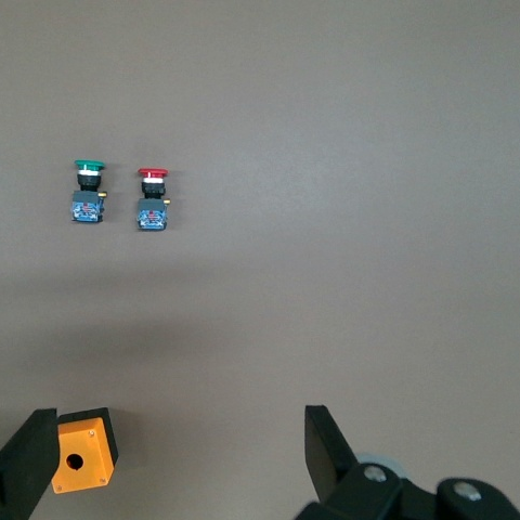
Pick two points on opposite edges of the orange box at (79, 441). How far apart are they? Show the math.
Real size ≈ 9.8 cm
Edges: (75, 413), (88, 489)
Apparent size = √((88 - 75)² + (489 - 413)²) = 77 px
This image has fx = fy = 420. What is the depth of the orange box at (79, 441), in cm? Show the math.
Depth = focal length × real size / apparent size = 420 × 9.8 / 77 = 53.5 cm
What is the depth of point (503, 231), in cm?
55.7
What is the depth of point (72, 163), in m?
0.56
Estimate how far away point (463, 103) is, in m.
0.54
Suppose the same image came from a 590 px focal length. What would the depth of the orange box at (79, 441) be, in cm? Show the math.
Depth = focal length × real size / apparent size = 590 × 9.8 / 77 = 75.1 cm
